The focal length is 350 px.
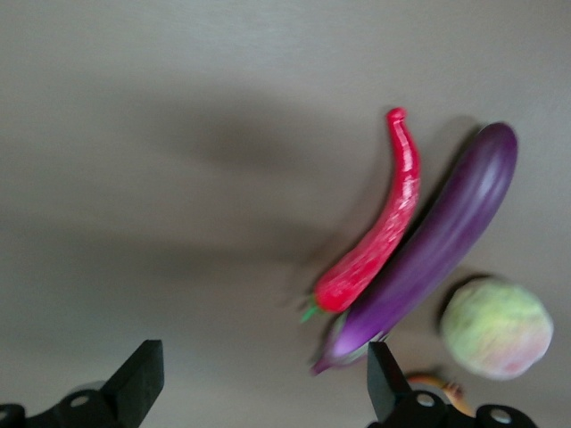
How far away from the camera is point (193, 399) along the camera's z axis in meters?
0.334

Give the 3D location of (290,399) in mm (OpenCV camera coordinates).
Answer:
(2, 183, 348)

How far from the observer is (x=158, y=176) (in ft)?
0.797

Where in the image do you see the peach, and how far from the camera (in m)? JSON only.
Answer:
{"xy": [497, 327], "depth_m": 0.264}

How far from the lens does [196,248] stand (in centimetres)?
26.9

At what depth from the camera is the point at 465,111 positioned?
0.247 m

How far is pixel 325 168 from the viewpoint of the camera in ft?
0.833

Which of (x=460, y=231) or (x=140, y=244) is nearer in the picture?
(x=460, y=231)

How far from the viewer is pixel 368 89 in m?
0.234

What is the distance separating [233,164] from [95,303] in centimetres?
16.3

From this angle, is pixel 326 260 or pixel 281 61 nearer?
pixel 281 61

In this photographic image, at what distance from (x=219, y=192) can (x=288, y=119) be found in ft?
0.237

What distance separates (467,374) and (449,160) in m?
0.240

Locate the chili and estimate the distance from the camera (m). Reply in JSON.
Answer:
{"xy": [375, 232], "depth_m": 0.263}

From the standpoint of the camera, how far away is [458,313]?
28.3 centimetres

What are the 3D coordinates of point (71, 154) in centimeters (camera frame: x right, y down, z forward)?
(-14.5, -4.2, 23.0)

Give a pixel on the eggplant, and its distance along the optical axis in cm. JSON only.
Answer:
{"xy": [429, 250], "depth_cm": 24.8}

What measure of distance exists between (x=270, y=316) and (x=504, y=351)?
0.617 ft

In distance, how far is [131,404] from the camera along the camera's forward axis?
0.120m

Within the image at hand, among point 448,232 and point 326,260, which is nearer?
point 448,232
